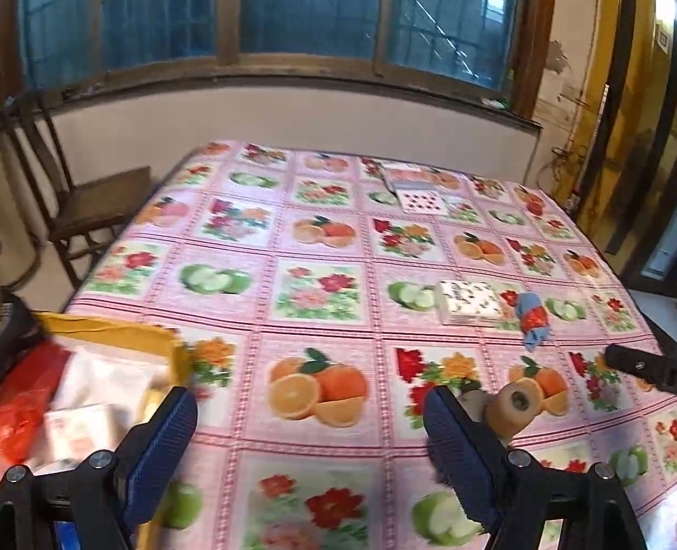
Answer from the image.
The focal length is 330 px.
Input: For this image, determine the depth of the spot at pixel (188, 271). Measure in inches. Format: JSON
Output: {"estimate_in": 14.4}
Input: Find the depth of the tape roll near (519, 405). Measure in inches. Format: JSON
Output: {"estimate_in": 7.3}
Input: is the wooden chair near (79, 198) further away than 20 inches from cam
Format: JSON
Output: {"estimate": true}
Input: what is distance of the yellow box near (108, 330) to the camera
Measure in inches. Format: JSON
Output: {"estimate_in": 9.6}
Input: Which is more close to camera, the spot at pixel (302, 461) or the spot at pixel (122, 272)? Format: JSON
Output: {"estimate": "spot at pixel (302, 461)"}
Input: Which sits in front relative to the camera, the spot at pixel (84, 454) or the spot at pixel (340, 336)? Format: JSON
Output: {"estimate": "spot at pixel (84, 454)"}
